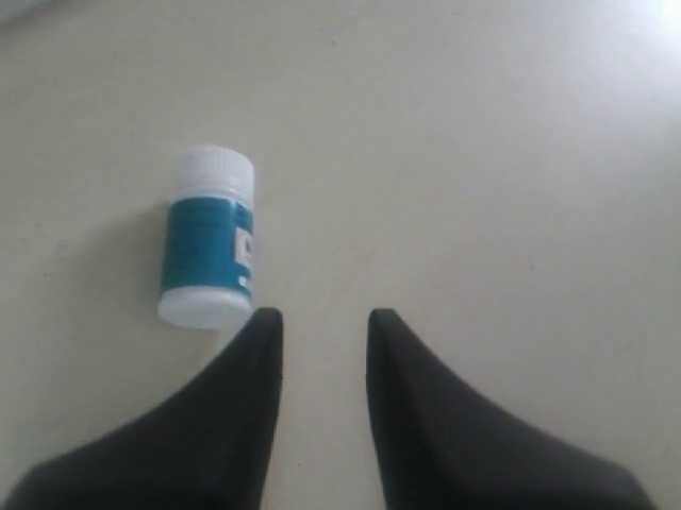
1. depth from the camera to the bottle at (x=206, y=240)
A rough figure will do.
8 inches
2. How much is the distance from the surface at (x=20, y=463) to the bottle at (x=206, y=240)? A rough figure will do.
4 inches
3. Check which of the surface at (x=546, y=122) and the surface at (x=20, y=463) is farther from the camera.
The surface at (x=546, y=122)
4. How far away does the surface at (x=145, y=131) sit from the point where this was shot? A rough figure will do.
10 inches
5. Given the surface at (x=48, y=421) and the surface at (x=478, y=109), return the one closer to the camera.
The surface at (x=48, y=421)
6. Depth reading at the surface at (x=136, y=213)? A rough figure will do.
10 inches
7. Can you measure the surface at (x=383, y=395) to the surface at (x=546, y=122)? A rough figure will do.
10 inches
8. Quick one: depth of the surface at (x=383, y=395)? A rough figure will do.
4 inches
